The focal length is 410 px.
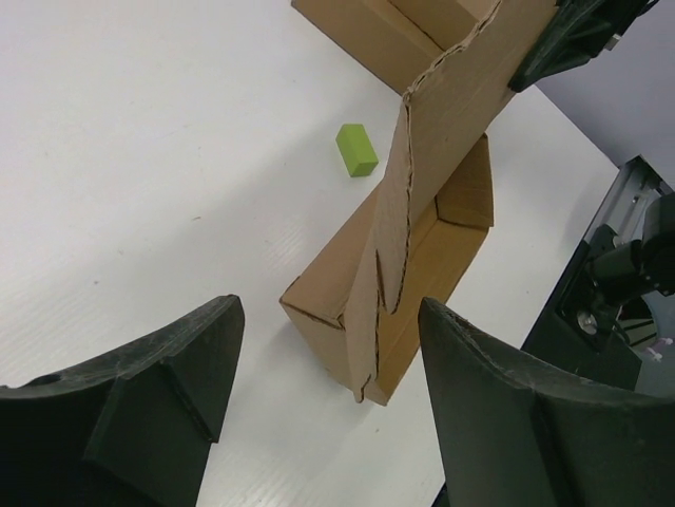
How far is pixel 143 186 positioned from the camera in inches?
13.50

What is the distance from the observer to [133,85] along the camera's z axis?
379 millimetres

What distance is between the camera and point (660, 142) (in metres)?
0.646

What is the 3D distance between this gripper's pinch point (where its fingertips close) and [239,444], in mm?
196

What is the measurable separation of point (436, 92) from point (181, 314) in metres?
0.272

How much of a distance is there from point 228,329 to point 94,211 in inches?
9.89

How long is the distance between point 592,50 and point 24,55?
442 mm

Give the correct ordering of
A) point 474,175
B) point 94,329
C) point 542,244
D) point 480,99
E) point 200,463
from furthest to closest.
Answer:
point 542,244 → point 474,175 → point 94,329 → point 480,99 → point 200,463

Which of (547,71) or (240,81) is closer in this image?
(547,71)

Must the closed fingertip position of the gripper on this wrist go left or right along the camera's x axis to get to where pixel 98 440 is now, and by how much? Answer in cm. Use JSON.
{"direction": "left", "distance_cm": 3.3}

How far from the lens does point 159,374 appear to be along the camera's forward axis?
84mm

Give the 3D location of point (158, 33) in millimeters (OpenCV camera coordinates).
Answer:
(-185, -225, 415)

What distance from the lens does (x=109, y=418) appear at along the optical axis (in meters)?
0.066

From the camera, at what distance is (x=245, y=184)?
379 mm

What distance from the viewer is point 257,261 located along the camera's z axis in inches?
13.88

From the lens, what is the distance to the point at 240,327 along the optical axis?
0.484ft

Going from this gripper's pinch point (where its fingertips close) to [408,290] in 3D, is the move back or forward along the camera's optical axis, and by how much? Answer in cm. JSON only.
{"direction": "forward", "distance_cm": 16.7}

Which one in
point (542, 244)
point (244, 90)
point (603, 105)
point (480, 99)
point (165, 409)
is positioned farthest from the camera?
point (603, 105)

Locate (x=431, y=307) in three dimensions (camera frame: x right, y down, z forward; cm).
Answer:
(2.9, 1.6, 13.0)

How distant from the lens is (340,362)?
27.3 centimetres

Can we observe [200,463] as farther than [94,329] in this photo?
No

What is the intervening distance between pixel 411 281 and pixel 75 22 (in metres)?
0.390

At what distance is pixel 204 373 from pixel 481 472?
0.071 meters

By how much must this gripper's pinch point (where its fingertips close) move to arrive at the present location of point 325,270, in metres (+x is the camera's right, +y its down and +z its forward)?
(-0.005, -0.007, 0.110)

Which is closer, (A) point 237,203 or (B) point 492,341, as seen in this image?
(B) point 492,341

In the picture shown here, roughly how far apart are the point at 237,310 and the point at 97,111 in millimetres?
311

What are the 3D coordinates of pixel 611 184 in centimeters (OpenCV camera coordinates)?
(42.1, -11.0, 63.6)
